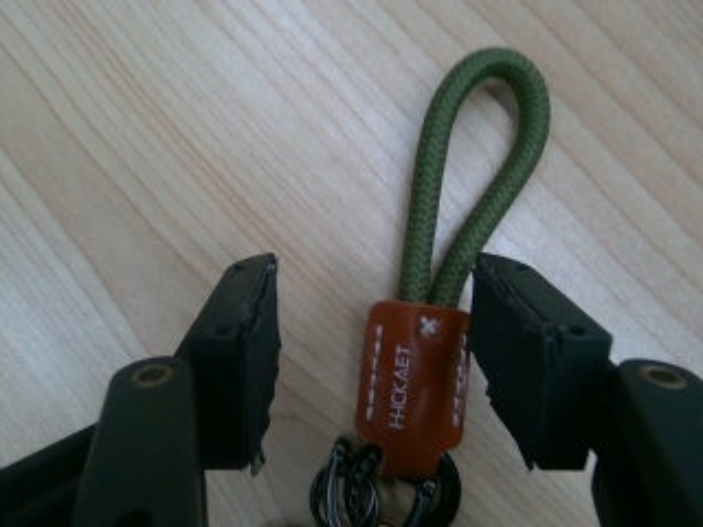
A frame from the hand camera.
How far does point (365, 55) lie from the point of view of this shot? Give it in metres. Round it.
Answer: 0.13 m
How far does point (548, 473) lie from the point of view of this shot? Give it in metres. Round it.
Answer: 0.12 m
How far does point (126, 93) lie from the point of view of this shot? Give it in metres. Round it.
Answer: 0.13 m
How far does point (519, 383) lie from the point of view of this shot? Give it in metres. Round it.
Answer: 0.08 m
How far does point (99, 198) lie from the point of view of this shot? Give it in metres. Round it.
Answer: 0.12 m
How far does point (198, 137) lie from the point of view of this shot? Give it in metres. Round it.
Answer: 0.13 m
